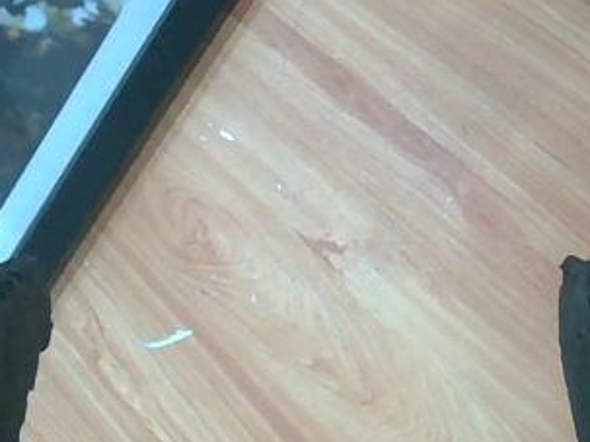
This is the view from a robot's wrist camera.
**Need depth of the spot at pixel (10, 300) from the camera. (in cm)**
13.5

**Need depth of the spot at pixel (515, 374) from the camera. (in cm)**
34.2

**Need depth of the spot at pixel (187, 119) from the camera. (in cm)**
41.6

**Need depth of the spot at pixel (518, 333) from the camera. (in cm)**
34.0

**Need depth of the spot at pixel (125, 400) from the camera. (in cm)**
43.6

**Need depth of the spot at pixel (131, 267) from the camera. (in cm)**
43.2

